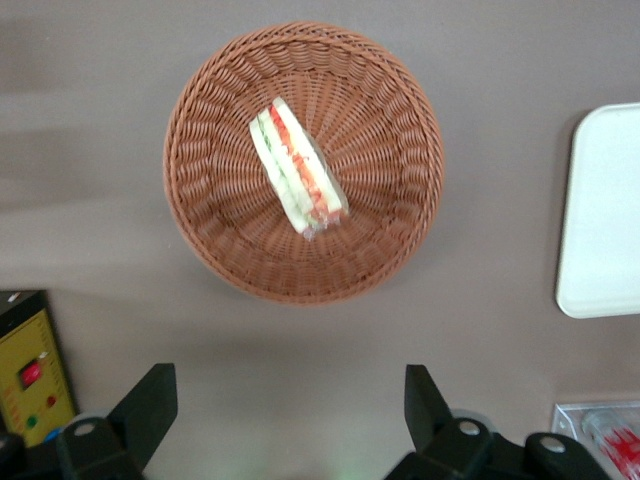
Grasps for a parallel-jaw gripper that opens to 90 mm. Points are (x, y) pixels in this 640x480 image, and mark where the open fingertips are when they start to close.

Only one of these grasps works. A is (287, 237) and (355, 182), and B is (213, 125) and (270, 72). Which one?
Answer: A

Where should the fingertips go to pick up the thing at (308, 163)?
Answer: [[272, 210], [335, 161]]

